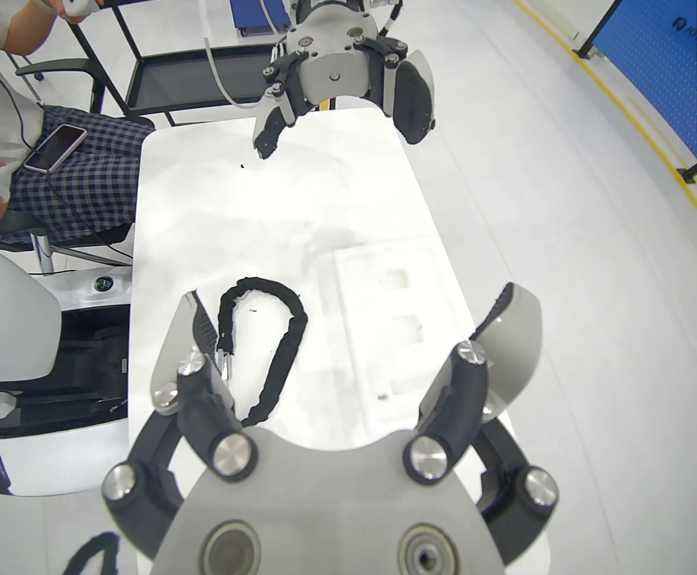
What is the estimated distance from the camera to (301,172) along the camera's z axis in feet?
1.880

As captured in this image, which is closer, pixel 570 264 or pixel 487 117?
pixel 570 264

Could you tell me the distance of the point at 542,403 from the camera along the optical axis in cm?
101.3

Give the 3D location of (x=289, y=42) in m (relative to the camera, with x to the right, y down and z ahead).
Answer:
(-0.043, -0.190, 0.203)

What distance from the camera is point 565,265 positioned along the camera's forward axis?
1.263 metres

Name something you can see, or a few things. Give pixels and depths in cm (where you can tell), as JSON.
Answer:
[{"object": "chain", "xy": [286, 337]}, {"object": "black frame trolley", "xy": [162, 81], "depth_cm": 93.6}]

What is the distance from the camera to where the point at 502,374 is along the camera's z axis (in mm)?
79

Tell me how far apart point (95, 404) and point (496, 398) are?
3.114 feet

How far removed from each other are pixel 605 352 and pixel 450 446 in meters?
1.615

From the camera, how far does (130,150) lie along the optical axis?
0.654 meters

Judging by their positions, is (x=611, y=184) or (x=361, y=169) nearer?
(x=361, y=169)

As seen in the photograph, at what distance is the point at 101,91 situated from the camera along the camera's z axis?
0.722 metres

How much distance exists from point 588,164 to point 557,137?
0.871 feet

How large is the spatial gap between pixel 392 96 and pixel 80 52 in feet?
8.794

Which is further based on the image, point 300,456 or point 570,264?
point 570,264

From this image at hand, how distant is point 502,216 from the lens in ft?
4.401

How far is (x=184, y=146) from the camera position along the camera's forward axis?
0.577m

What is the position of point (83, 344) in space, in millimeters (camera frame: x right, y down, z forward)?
(-698, 186, 660)
